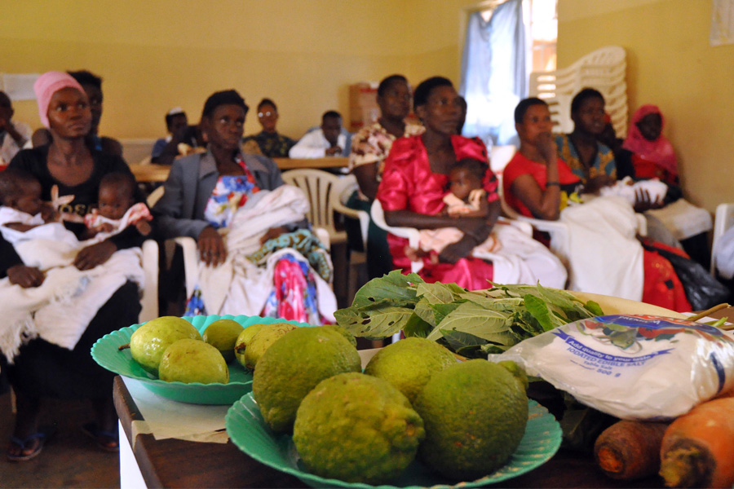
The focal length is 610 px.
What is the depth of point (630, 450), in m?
0.570
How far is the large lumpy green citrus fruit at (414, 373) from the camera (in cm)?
61.5
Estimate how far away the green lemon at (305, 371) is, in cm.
58.2
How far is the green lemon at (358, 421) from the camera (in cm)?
49.9
